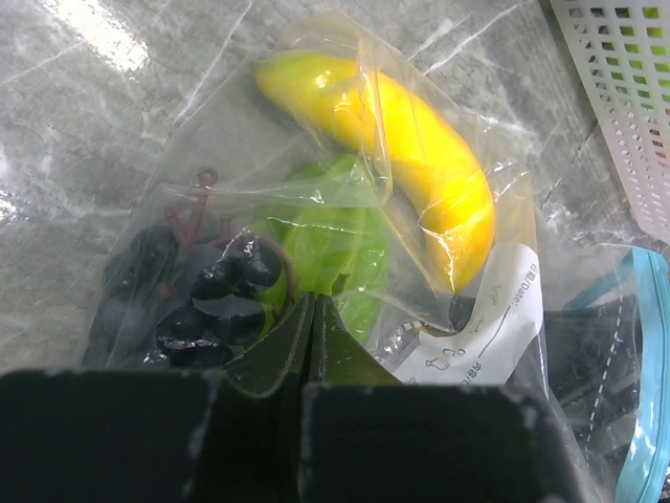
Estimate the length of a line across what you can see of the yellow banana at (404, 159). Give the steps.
Actual size: about 12.8 cm
Endpoints: (300, 51), (490, 248)
Size in pixels = sqrt((490 - 300)^2 + (248 - 51)^2) = 274 px
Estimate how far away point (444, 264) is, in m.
0.207
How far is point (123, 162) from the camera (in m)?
0.148
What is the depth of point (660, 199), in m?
0.294
